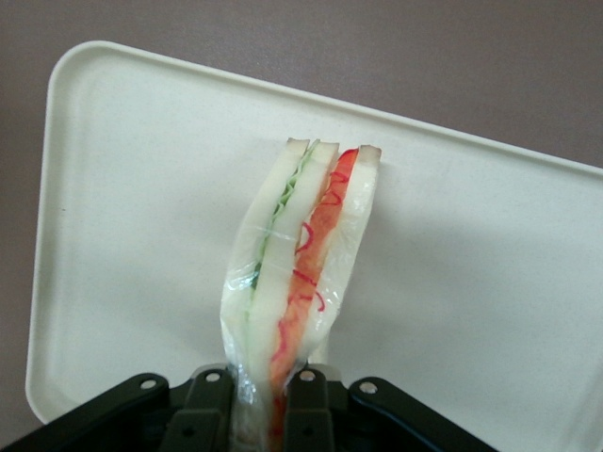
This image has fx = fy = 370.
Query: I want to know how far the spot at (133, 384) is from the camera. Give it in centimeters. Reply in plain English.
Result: I'd estimate 11.0 cm.
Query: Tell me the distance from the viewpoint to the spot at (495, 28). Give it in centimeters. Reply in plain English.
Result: That's 19.4 cm.
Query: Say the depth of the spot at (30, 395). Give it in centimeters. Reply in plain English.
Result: Somewhere near 25.9 cm.
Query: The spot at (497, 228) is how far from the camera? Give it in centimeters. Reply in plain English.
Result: Roughly 21.6 cm from the viewpoint.
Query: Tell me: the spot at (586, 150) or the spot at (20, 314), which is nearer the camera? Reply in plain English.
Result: That would be the spot at (586, 150).
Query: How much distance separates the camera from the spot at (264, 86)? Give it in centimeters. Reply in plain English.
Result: It's roughly 20.5 cm from the lens.
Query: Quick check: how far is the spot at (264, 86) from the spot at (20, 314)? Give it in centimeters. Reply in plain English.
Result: It's about 23.4 cm.
